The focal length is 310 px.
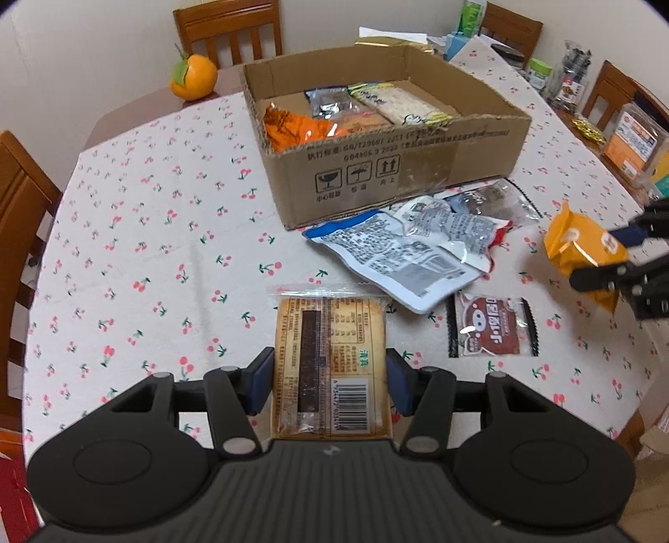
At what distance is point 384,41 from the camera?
0.40 m

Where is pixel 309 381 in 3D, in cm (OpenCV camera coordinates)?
(-1.0, 4.6, 13.4)

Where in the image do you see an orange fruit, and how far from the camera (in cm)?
(193,77), 36.9 cm

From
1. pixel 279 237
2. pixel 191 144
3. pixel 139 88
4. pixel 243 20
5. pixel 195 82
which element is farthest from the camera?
pixel 139 88

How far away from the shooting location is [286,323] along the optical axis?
151mm

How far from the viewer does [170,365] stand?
0.616 ft

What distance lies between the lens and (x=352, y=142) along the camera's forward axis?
0.634 ft

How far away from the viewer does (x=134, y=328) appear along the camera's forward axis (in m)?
0.20

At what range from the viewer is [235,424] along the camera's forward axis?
0.224 ft

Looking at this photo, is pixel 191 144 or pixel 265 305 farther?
pixel 191 144

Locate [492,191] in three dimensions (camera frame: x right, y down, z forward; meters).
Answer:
(0.149, -0.083, 0.253)

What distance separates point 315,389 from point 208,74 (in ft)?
1.59

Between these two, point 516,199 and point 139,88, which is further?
point 139,88

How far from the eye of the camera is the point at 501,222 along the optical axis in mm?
215

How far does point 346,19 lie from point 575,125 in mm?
1054

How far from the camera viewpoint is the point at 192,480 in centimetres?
4.7

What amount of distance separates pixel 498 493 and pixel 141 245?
29.8cm

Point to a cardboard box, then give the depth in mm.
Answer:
(376, 167), 220 mm

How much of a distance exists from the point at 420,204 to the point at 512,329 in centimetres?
13.0

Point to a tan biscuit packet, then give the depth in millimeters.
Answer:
[330, 334], 147 millimeters
